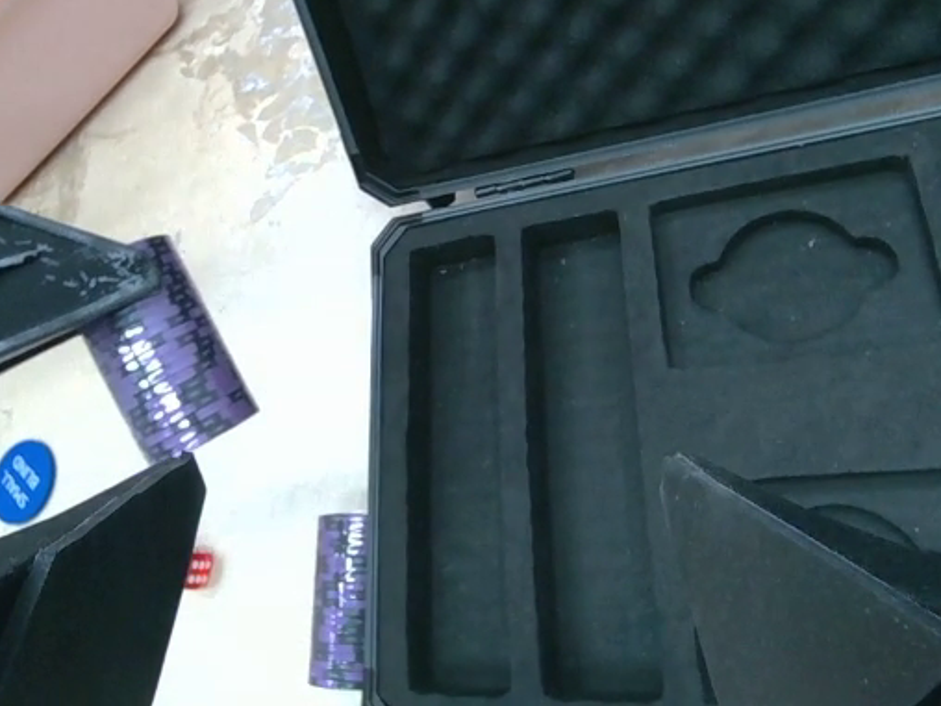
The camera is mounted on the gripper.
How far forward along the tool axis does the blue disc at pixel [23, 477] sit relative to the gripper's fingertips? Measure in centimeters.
Along the tool axis, the blue disc at pixel [23, 477] sits beyond the tool tip by 18.9 centimeters.
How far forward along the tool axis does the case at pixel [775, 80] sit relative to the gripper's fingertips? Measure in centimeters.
Along the tool axis, the case at pixel [775, 80] sits beyond the tool tip by 19.1 centimeters.
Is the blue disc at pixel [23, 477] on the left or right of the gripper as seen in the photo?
The lateral correction needed for the blue disc at pixel [23, 477] is to the left.
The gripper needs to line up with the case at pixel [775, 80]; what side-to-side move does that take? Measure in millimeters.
Taken left-right from the claw, the case at pixel [775, 80] is located 132 millimeters to the right.
